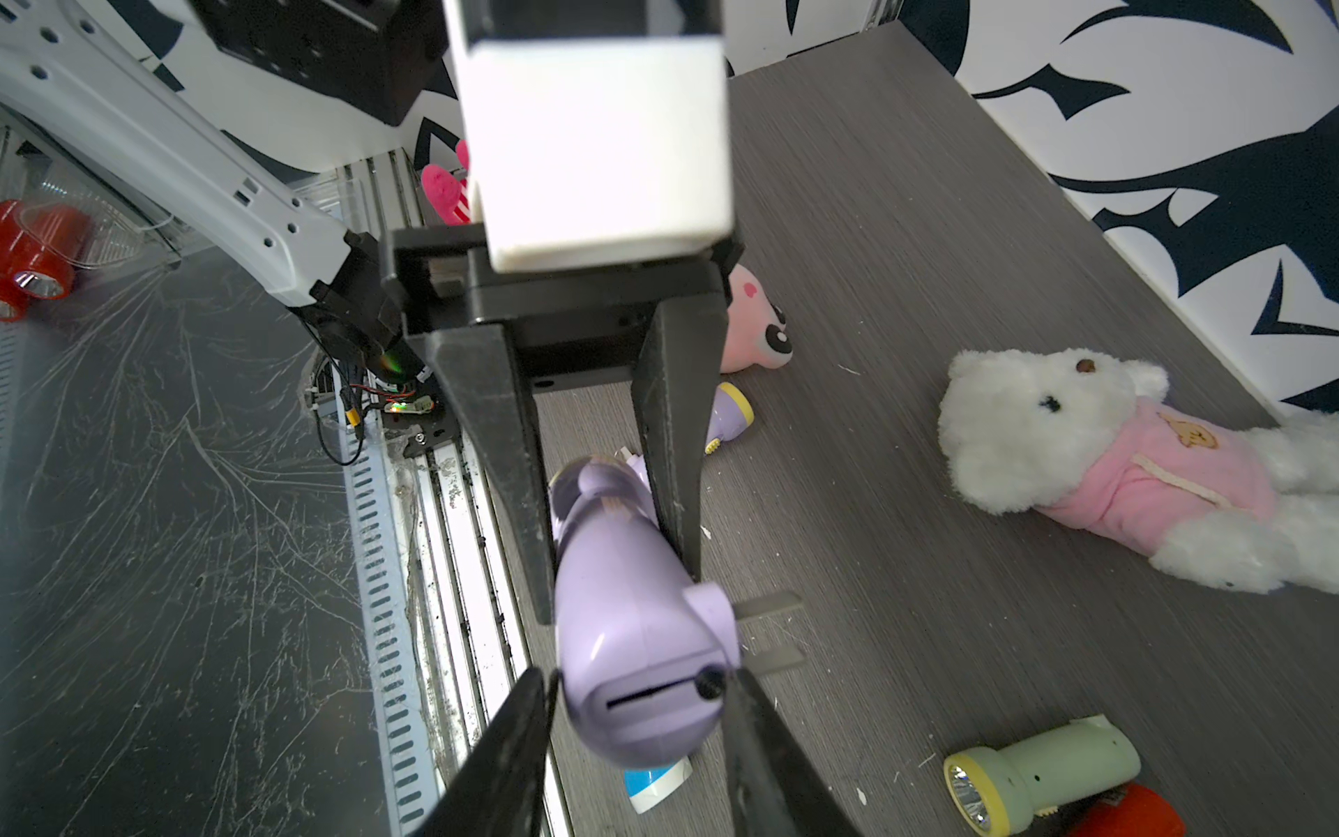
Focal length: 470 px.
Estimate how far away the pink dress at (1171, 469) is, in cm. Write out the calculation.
True size ≈ 10.7 cm
Endpoints: (1139, 552), (1192, 418)
Size in the image = √((1192 − 1139)² + (552 − 418)²) = 144 px
Depth = focal length × true size / size in the image = 470 × 10.7 / 144 = 34.9 cm
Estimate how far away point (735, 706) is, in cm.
8.2
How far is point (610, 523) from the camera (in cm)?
13.3
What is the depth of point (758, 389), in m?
0.471
